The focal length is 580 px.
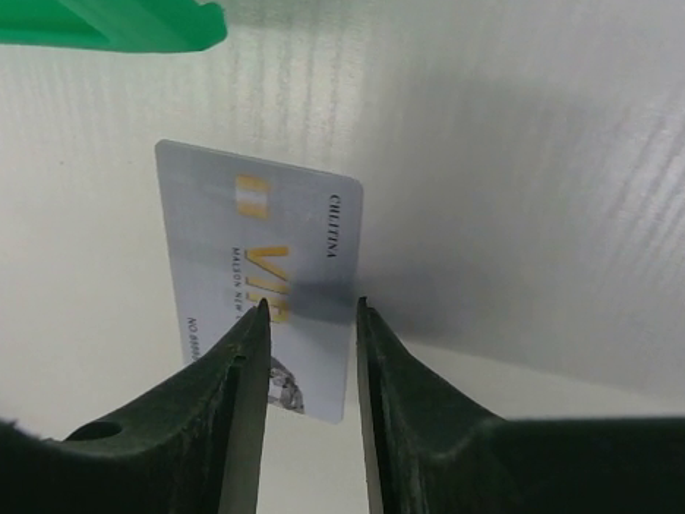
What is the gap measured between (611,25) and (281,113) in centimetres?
6.6

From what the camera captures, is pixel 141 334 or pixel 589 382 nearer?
pixel 589 382

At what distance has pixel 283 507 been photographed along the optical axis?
0.218m

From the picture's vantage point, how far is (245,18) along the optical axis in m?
0.116

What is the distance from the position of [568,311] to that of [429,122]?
0.054 meters

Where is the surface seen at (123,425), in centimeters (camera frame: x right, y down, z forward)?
(-2.9, 2.2, 7.5)

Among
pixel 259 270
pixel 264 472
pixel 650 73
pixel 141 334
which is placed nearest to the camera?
pixel 650 73

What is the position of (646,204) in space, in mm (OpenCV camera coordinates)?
(59, -10, 112)

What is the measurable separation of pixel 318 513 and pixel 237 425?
5.22 inches

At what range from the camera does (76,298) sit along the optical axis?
18.7 centimetres

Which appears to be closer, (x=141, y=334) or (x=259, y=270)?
(x=259, y=270)

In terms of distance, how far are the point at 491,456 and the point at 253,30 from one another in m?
0.105

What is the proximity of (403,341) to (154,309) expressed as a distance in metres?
0.078

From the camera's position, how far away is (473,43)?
0.345ft

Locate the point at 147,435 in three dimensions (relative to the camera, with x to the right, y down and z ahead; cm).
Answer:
(-2.4, 2.2, 7.0)

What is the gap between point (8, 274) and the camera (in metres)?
0.192

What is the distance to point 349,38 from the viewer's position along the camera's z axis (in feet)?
0.367

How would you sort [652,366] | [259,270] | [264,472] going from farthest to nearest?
[264,472] → [259,270] → [652,366]

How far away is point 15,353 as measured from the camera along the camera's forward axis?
0.219 meters

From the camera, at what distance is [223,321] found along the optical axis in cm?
17.0

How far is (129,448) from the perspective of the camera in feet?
0.198

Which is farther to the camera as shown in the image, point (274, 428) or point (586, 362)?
point (274, 428)

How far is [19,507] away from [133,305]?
14.8 cm
